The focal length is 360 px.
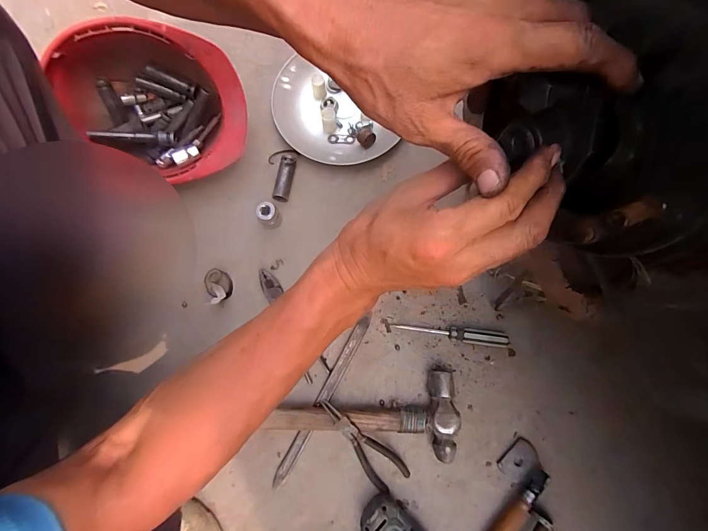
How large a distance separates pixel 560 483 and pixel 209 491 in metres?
0.52

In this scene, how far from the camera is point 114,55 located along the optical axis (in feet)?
1.76

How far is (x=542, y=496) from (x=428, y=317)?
297 millimetres

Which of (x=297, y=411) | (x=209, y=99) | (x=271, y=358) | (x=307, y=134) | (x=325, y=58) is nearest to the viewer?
(x=325, y=58)

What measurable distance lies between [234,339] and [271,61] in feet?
1.99

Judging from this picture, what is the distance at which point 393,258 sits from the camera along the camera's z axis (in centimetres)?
23.0

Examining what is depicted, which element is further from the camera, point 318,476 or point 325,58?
point 318,476

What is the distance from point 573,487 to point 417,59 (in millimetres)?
623

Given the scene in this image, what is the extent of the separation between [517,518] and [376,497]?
0.20 metres

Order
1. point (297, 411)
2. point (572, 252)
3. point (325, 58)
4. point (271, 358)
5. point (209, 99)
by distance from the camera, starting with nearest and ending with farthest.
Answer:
point (325, 58) → point (271, 358) → point (572, 252) → point (297, 411) → point (209, 99)

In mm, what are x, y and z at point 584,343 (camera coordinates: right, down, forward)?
(356, 121, 552)

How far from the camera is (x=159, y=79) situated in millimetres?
587

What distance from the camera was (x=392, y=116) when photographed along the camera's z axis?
0.688 ft

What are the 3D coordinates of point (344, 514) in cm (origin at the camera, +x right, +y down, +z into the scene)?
(-1.4, 37.0, 52.9)

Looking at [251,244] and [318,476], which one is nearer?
[318,476]

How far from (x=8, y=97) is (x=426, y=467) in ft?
2.08

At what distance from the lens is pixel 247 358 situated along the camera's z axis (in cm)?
26.8

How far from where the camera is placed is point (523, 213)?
0.22 m

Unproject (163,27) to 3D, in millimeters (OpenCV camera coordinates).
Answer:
(-260, -325, 487)

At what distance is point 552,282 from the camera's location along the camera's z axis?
36.0 cm

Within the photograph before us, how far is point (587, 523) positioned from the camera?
513 millimetres

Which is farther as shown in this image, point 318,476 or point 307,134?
point 307,134

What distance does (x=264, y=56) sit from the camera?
26.99 inches
